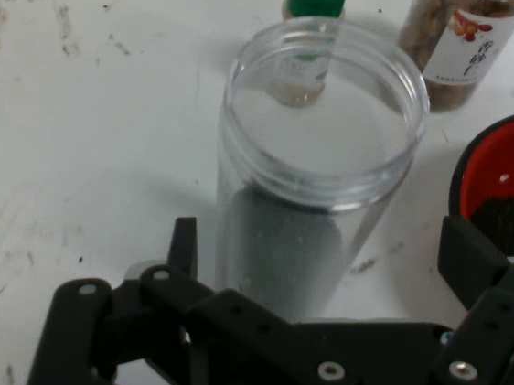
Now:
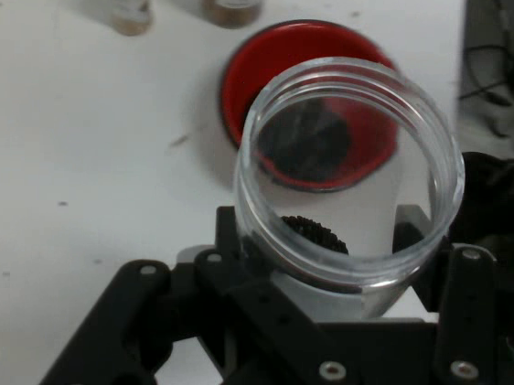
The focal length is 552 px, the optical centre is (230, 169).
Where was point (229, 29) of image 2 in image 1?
[428, 112]
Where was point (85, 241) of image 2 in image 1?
out of view
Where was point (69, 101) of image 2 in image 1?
[206, 189]
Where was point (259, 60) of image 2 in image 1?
[496, 161]
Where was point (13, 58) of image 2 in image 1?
[136, 122]
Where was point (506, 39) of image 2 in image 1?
out of view
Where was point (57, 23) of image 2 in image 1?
[197, 83]
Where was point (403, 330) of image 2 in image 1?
on the gripper
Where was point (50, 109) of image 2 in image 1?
[179, 196]
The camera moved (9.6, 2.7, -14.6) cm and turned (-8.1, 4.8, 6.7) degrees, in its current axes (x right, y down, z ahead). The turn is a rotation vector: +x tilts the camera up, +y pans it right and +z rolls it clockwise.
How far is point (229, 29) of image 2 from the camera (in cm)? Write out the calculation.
Match in image 1: (428, 112)
Lens distortion: small
Without the rotation = (428, 112) rotated by (8.1, -4.8, -6.7) degrees = (369, 14)
Parallax in x = 369 - 229 = 140 px
Pixels from centre = 369 - 230 = 139 px
Depth = (focal length * move right - pixels from centre * move ahead) / parallax = (552 * 9.6 - 139 * (-14.6)) / 140 = (5299.2 - (-2029.4)) / 140 = 7328.6 / 140 = 52.3 cm
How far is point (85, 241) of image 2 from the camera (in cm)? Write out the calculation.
Match in image 1: out of view, so can't triangulate
Estimated depth ~ 44.0 cm
